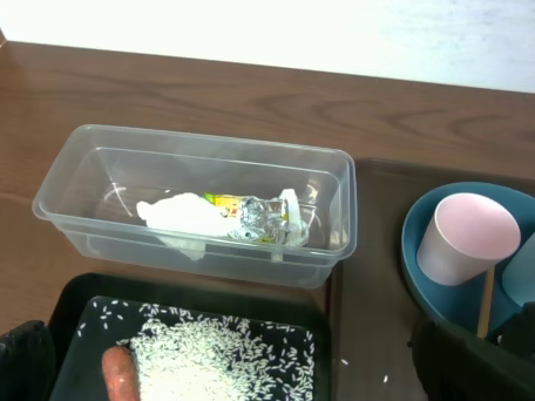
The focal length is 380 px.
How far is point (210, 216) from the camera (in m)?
0.437
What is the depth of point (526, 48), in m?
0.550
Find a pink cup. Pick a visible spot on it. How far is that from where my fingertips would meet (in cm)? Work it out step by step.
Where the fingertips would meet: pixel (226, 339), depth: about 9.5 cm
Pink cup: pixel (471, 238), depth: about 36.4 cm
Ahead = object depth - fingertip depth = 36.4 - 9.5 = 26.9 cm
Right of the fingertips: about 23.2 cm
Down from the fingertips: about -0.1 cm
Total distance = sqrt(ahead^2 + right^2 + down^2) = sqrt(26.9^2 + 23.2^2 + (-0.1)^2) = 35.5 cm
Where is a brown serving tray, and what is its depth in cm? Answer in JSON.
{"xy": [374, 313], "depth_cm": 40.1}
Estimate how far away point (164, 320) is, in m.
0.400
